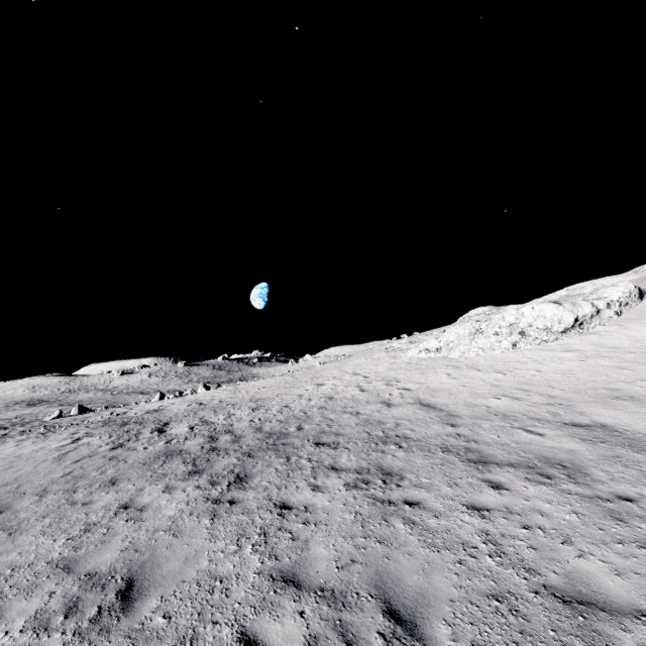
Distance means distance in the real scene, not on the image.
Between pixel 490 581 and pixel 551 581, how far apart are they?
855mm

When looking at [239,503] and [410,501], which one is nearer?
[410,501]

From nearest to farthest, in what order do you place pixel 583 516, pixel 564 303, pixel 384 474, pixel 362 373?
pixel 583 516
pixel 384 474
pixel 564 303
pixel 362 373

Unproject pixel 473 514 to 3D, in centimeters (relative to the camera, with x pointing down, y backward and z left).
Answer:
(378, -639, -298)

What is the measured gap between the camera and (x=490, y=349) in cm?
2114

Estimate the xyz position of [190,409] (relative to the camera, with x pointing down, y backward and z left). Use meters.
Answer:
(6.51, -24.36, 10.01)

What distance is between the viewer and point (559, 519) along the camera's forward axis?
596 cm

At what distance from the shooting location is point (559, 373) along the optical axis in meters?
15.0

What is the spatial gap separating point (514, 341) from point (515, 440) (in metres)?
12.8

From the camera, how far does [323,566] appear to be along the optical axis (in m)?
5.30

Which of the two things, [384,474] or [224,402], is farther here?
[224,402]

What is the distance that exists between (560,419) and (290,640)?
1052 centimetres

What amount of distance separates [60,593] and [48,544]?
206cm

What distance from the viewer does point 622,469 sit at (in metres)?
7.30

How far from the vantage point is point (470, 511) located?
649 cm

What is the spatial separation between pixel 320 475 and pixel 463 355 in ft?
54.6

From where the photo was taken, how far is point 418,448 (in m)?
9.84

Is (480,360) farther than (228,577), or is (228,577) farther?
(480,360)

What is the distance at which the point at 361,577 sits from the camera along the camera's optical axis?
5008mm

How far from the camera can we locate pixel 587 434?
30.5ft

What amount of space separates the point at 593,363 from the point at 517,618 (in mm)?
15355

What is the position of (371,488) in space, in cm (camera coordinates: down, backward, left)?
(398, -779, -118)

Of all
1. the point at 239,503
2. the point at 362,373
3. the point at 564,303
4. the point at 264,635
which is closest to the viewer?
the point at 264,635
